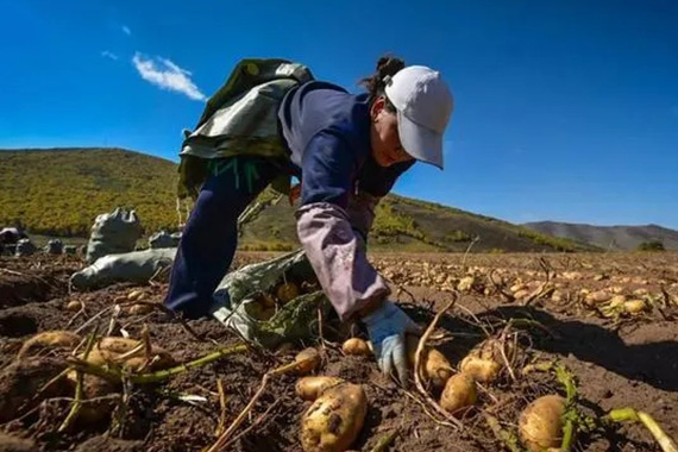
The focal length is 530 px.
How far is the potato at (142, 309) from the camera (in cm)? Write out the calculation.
Edges: (128, 310), (153, 308)
Real size: about 12.6 cm
Size in the image = sqrt((153 - 128)^2 + (310 - 308)^2) = 25 px
Depth = focal length * real size / size in the image = 530 * 12.6 / 25 = 267.1 cm
